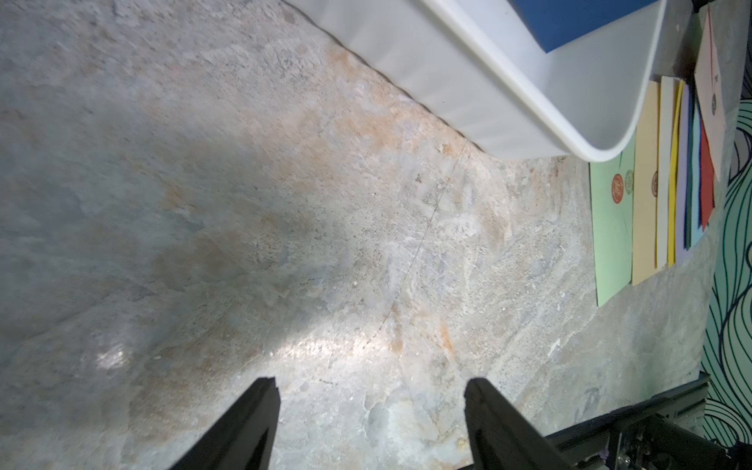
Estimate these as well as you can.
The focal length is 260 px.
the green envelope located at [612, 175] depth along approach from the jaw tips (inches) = 8
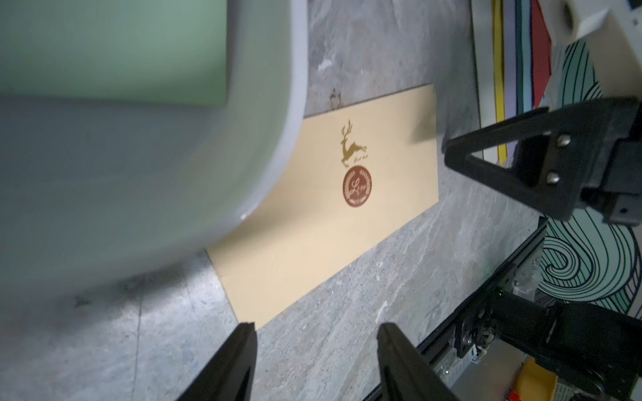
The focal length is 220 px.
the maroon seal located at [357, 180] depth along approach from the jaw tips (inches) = 4
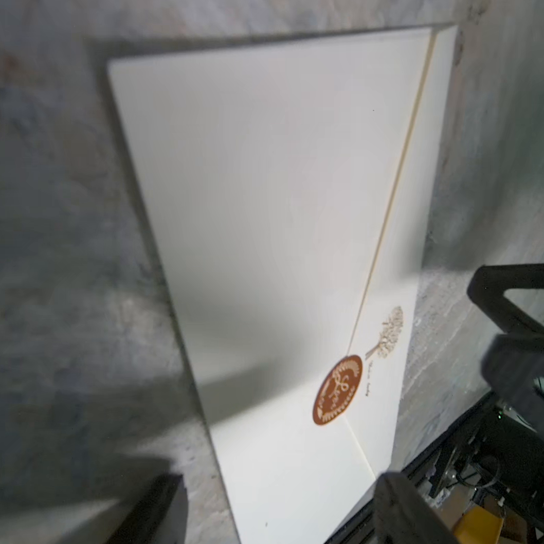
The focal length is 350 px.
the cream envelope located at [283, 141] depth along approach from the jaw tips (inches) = 1
